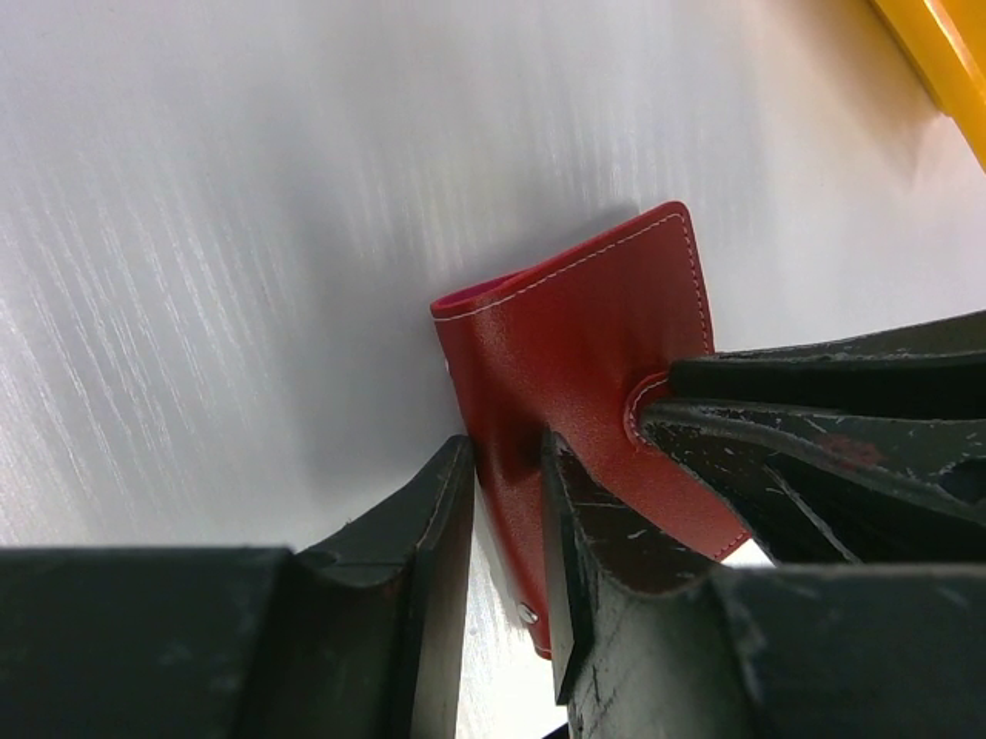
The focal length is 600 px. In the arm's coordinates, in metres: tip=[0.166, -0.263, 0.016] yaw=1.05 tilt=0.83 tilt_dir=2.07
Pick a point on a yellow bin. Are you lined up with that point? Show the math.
Yellow bin: at (943, 31)
Spot straight below the gripper: (504, 447)
Offset right in the image ≈ 0.128 m
Offset up in the image ≈ 0.108 m
Image right, in the arm's axes = (cos(yaw), sin(yaw)) = (cos(1.05), sin(1.05)) = (0.498, 0.867)
Image up, in the arm's axes = (-sin(yaw), cos(yaw)) = (-0.867, 0.498)
Move = offset right × image right + offset up × image up = 0.128 × (0.498, 0.867) + 0.108 × (-0.867, 0.498) = (-0.030, 0.165) m
Target = tip + move = (0.166, -0.263) + (-0.030, 0.165) = (0.136, -0.098) m
Distance to move = √((-0.030)² + 0.165²) = 0.168 m
Lined up (within 0.02 m)? 0.168 ≥ 0.02, so no
